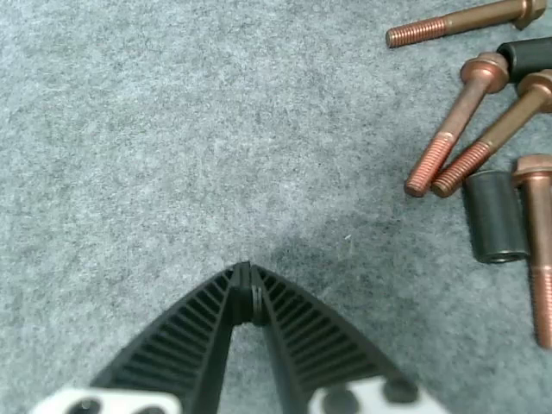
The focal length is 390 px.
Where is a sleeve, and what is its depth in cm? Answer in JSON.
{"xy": [496, 216], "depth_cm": 15.0}
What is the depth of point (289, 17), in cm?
21.5
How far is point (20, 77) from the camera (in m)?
0.212
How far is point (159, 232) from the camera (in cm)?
17.3
